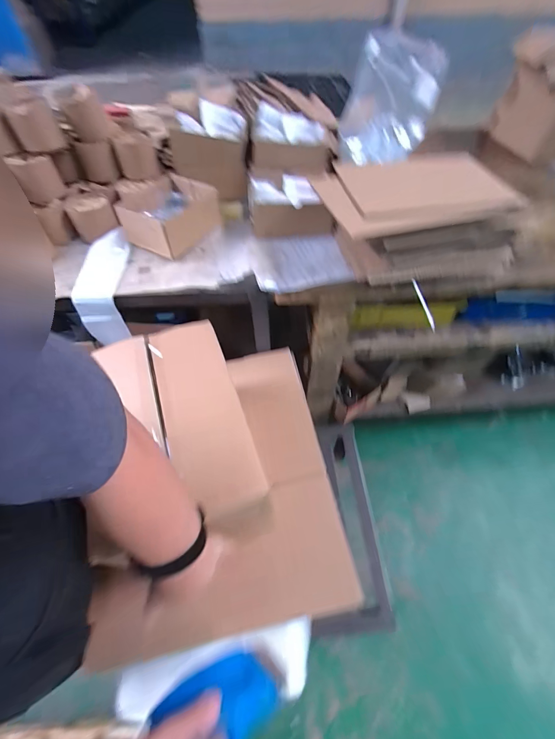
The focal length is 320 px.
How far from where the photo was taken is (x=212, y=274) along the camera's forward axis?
2.337ft

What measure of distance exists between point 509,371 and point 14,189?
1575mm

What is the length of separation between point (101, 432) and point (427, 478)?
3.988ft

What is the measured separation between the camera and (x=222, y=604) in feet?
1.750

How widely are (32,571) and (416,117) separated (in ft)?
3.644

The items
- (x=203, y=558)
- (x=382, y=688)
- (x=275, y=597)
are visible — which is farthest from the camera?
(x=382, y=688)

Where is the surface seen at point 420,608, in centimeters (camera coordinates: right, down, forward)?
(42.4, 70.9, 95.1)

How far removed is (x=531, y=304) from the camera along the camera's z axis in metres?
0.838

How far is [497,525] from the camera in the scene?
108.0 cm

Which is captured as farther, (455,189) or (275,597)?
(455,189)

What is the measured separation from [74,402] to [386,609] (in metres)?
0.928

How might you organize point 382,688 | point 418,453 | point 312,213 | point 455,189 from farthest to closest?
1. point 418,453
2. point 382,688
3. point 312,213
4. point 455,189

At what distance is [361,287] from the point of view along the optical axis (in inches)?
26.62

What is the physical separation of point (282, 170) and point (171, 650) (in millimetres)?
997

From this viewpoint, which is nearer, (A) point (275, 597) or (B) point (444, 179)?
(A) point (275, 597)

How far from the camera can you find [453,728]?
839 millimetres

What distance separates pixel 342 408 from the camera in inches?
40.71

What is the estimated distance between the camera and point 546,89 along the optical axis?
3.103 ft

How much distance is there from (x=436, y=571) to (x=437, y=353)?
27.16 inches

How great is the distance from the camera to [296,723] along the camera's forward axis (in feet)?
2.709

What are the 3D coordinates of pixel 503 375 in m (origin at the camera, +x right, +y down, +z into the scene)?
(0.843, 0.023, 1.198)

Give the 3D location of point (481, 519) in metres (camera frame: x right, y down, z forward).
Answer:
(0.693, 0.509, 1.089)

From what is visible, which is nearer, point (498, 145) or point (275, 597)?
point (275, 597)
